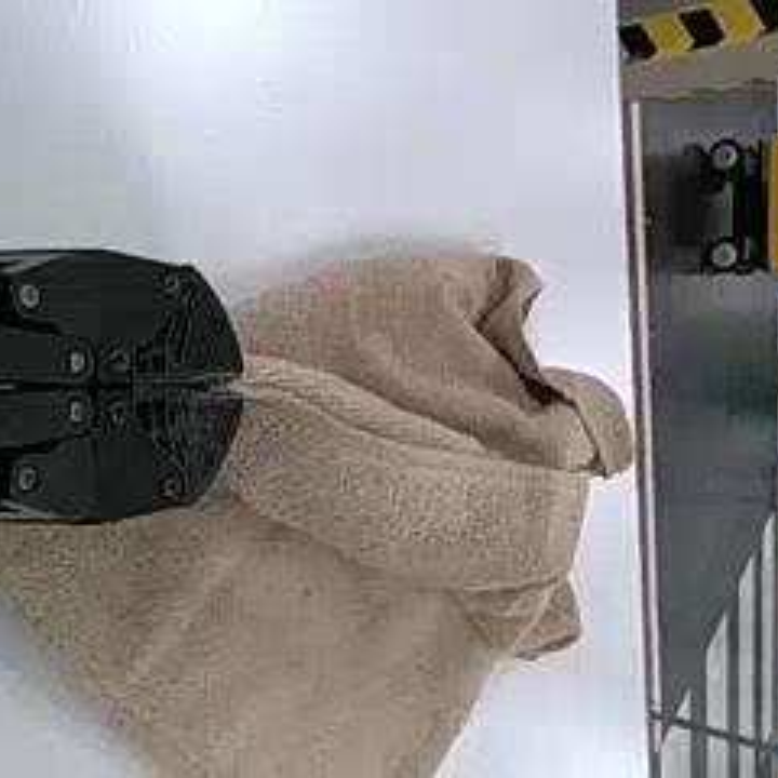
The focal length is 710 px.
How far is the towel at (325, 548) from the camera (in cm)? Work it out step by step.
Physical size ≈ 23.5 cm
Endpoints: (118, 730), (538, 364)
Size in the image = sqrt((538 - 118)^2 + (730 - 364)^2) = 557 px
Depth = focal length * physical size / size in the image = 710 * 23.5 / 557 = 30.0 cm
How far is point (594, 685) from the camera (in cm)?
58.6
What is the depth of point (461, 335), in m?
0.331
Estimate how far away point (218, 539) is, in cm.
26.4
